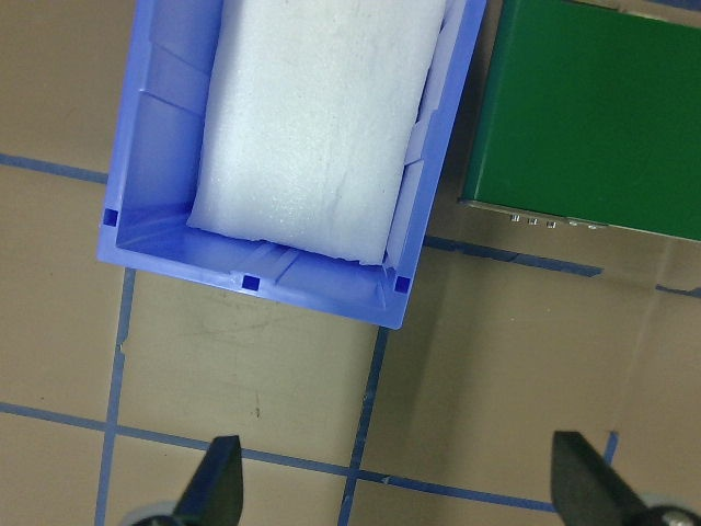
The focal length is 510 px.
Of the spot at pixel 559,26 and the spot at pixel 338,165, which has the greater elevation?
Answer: the spot at pixel 559,26
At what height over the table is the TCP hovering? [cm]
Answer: 30.7 cm
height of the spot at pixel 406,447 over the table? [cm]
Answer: 0.0 cm
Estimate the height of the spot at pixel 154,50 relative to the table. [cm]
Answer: 12.8 cm
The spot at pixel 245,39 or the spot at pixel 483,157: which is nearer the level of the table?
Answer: the spot at pixel 245,39
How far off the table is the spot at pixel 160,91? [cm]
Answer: 11.2 cm
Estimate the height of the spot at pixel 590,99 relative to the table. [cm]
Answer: 7.5 cm
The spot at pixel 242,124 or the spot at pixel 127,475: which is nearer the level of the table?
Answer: the spot at pixel 127,475
